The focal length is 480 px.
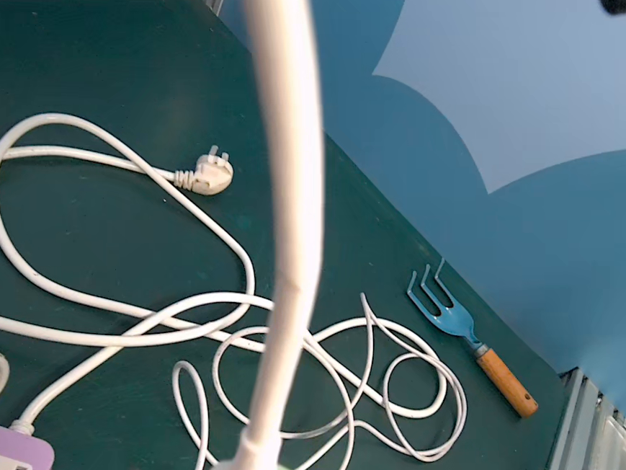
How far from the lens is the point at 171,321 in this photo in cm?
35.3

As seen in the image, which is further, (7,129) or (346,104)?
(346,104)

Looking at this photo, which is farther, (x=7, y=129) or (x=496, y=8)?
(x=496, y=8)

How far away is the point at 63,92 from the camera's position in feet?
1.505

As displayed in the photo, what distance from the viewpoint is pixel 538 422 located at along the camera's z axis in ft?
1.707

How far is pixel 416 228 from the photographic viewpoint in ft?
2.064

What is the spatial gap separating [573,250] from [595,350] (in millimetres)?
131

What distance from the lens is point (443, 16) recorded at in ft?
1.933

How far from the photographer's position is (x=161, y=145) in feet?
1.583

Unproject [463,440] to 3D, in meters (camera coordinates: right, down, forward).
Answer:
(0.147, 0.189, 0.444)

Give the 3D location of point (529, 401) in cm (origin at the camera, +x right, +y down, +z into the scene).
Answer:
(23.7, 17.1, 49.9)

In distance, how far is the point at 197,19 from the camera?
65.4 centimetres

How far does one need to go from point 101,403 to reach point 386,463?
0.748ft

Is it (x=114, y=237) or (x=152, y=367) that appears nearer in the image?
(x=152, y=367)

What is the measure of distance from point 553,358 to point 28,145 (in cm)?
63.1

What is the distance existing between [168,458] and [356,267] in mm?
278

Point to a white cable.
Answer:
(284,150)

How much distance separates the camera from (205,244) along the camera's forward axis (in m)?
0.433
